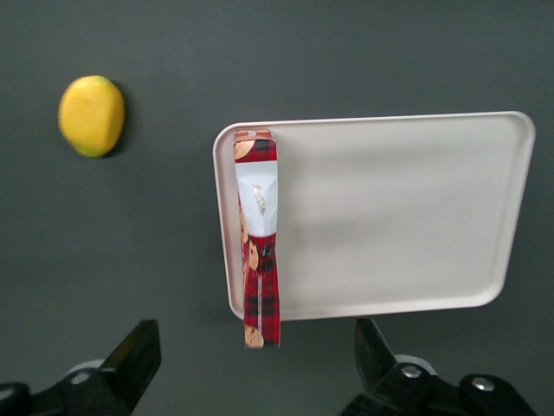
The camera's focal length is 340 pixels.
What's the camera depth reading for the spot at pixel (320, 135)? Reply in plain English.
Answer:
From where the picture was taken, the spot at pixel (320, 135) is about 37.0 centimetres away.
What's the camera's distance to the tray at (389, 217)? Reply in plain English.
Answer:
The tray at (389, 217) has a depth from the camera of 40.8 centimetres.
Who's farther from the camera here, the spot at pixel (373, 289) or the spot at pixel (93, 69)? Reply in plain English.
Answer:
Of the spot at pixel (373, 289) and the spot at pixel (93, 69), the one sitting further away is the spot at pixel (373, 289).
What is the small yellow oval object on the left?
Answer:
It looks like a lemon.
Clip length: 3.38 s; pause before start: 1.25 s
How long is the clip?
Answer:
The clip is 3.38 s long.
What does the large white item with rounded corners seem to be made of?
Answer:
It seems to be made of smooth, hard plastic.
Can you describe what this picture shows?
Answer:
Seen from above, a white tray with a long red plaid package lying across its left side and a yellow fruit to the left sit on a dark grey surface, with black gripper fingers at the bottom edge.
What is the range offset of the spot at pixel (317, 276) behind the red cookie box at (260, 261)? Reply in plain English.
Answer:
The distance from the camera to the spot at pixel (317, 276) exceeds that to the red cookie box at (260, 261) by 12.9 centimetres.
